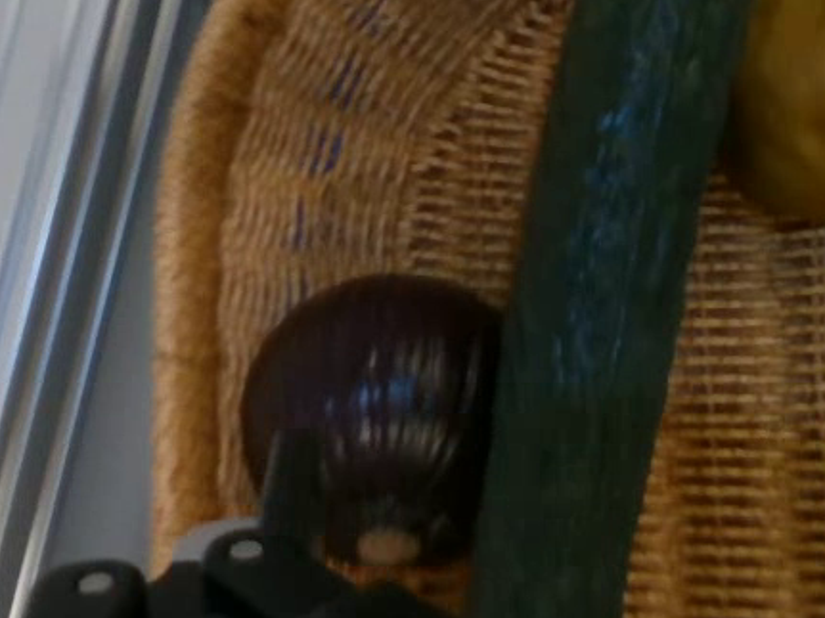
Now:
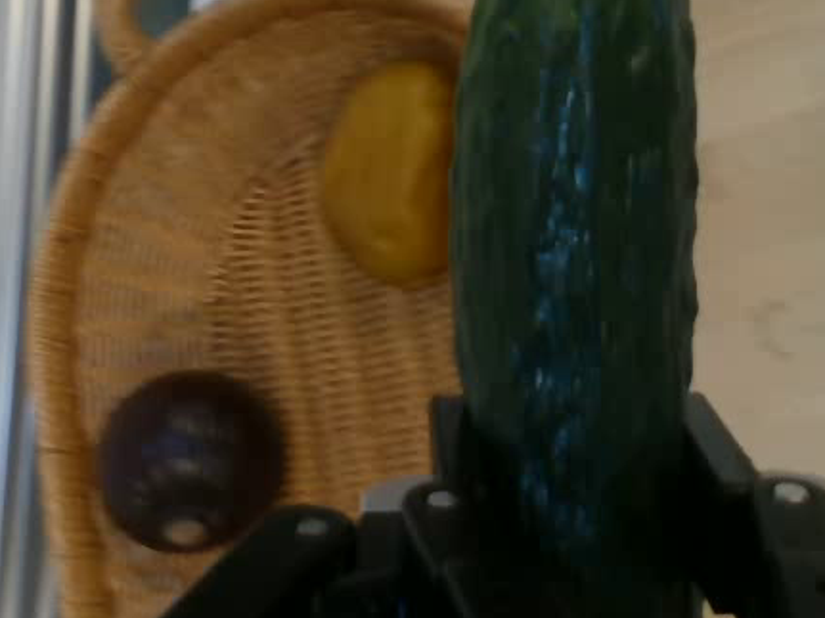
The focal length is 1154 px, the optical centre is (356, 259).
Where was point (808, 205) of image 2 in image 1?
out of view
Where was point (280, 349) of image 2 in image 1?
hidden
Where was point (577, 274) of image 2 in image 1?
moved
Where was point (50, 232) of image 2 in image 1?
[235, 1]
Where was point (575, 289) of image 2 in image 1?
moved
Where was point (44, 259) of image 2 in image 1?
[211, 45]
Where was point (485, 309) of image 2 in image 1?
moved
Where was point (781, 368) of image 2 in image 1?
out of view
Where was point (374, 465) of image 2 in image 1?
[669, 479]
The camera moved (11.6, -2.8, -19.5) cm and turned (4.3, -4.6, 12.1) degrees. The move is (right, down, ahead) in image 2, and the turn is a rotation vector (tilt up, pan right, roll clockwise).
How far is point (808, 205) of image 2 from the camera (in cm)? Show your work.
In image 1: out of view, so can't triangulate
Estimated depth ≈ 43.4 cm
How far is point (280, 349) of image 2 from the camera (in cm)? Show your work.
In image 1: hidden, so can't triangulate
Estimated depth ≈ 53.1 cm
